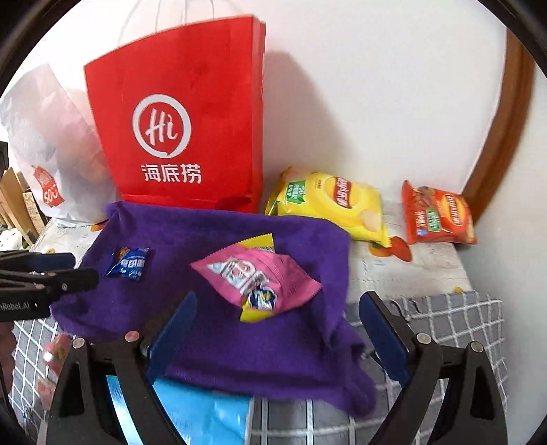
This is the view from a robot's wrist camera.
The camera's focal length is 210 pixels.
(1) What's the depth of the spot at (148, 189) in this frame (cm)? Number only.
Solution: 27.8
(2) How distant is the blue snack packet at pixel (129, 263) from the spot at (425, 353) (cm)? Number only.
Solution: 30.1
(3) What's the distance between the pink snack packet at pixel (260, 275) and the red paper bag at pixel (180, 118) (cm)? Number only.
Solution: 18.9
